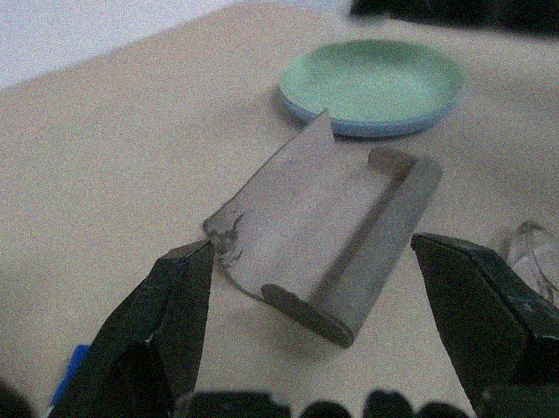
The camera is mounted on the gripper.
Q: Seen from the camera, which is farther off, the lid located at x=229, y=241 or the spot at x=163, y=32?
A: The spot at x=163, y=32.
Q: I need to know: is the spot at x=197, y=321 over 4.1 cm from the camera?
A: Yes.
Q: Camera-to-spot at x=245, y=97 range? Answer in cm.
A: 36.4 cm.
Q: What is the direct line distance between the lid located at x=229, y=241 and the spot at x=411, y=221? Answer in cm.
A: 10.6 cm.
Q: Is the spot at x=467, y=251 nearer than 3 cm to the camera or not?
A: No.
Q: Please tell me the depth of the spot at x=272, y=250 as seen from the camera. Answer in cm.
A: 21.1 cm.
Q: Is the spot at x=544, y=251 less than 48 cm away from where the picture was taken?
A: Yes.
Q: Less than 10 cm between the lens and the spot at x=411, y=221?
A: No.
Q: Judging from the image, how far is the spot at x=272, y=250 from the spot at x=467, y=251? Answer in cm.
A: 14.2 cm.
